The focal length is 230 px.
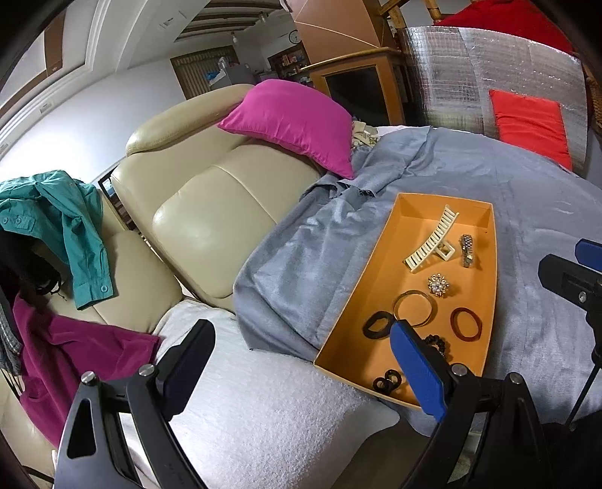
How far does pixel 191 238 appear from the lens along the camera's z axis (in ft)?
1.649

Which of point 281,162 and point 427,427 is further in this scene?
point 281,162

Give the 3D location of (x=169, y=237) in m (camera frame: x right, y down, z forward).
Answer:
(-0.318, -0.050, 0.496)

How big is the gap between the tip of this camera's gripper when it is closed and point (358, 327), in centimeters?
23.2

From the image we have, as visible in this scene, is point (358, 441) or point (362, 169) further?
point (362, 169)

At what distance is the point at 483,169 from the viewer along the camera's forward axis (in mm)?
510

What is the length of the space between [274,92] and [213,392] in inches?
29.19

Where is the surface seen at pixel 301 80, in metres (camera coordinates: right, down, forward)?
(0.024, -3.653, 3.715)

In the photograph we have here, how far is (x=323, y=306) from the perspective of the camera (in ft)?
1.289

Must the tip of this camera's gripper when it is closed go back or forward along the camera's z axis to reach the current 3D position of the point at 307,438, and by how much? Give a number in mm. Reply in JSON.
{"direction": "forward", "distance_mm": 110}

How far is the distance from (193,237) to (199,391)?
34.2cm

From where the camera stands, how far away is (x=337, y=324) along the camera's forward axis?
0.295 metres

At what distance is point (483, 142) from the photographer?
0.529 metres

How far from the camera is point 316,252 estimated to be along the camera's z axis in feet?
1.622

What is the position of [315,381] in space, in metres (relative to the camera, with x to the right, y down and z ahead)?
(0.023, 0.186, 0.311)

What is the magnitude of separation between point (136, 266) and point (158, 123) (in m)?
0.412

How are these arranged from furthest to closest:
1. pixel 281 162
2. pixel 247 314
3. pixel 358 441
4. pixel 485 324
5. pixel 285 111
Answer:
pixel 281 162 → pixel 285 111 → pixel 247 314 → pixel 358 441 → pixel 485 324

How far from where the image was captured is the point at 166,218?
0.491 metres

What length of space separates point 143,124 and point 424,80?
1.216 meters

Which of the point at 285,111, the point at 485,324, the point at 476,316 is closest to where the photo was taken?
the point at 485,324

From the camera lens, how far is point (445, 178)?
21.59 inches

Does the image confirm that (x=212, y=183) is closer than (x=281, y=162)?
Yes

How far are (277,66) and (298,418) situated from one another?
19.089 ft

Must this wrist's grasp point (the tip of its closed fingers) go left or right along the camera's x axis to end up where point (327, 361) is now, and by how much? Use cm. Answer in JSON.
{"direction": "right", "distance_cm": 3.7}

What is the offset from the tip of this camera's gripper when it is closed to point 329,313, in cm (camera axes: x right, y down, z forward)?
(5.0, 5.9, 25.0)

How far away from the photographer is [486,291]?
27.2cm

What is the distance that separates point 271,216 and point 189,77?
15.037 ft
